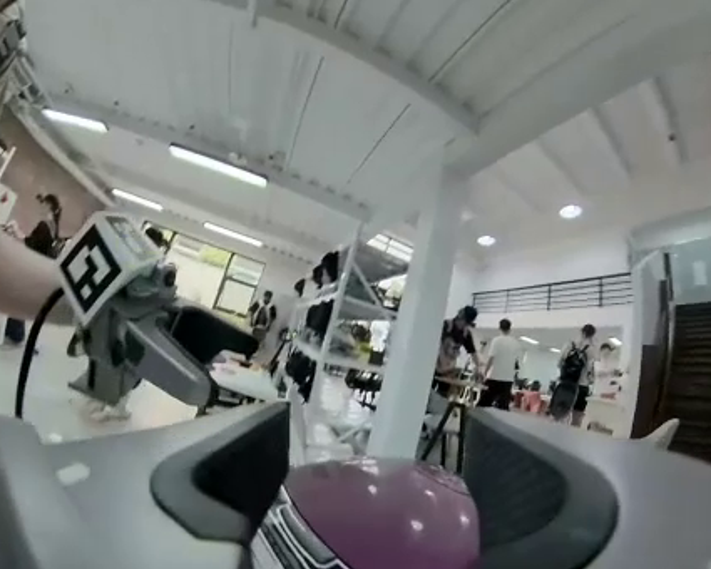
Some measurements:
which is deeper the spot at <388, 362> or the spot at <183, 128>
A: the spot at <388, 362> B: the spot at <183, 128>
B
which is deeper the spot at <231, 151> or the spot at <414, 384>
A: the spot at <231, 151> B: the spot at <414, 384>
A
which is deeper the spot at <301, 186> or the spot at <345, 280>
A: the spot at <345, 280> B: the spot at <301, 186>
B
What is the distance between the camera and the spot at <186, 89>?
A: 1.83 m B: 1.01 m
A
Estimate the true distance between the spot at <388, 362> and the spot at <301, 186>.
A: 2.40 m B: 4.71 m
A
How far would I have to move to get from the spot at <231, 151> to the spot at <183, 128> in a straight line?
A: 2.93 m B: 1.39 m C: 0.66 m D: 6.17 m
C
